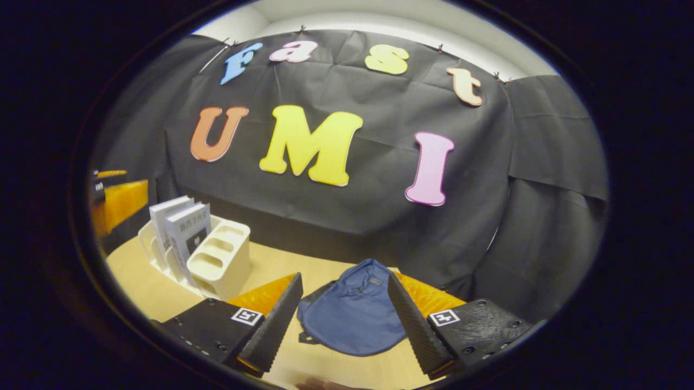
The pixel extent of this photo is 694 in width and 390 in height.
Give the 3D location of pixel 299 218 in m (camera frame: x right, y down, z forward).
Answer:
(-0.144, 0.024, 0.576)

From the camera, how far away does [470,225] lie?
644 mm

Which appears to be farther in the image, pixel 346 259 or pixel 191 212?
pixel 346 259

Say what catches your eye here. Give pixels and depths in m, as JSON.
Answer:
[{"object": "bookshelf", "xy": [219, 260], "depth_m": 0.301}, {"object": "schoolbag", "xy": [352, 314], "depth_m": 0.361}]

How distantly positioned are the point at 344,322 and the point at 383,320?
0.303ft

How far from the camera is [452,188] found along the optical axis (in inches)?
24.44

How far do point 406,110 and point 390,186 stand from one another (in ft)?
1.240

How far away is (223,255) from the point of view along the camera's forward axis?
0.315m

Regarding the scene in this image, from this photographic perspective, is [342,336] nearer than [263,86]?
Yes

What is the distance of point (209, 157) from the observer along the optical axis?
558mm

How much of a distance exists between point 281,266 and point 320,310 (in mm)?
237

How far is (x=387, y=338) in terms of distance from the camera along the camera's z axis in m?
0.286

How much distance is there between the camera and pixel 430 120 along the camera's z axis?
58.9 cm

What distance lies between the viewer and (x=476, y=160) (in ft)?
2.002

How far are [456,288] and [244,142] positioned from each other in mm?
1126

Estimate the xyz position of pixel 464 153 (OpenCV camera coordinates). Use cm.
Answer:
(52.8, -29.0, 60.6)

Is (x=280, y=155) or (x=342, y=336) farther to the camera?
(x=280, y=155)

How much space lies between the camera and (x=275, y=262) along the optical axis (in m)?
0.547
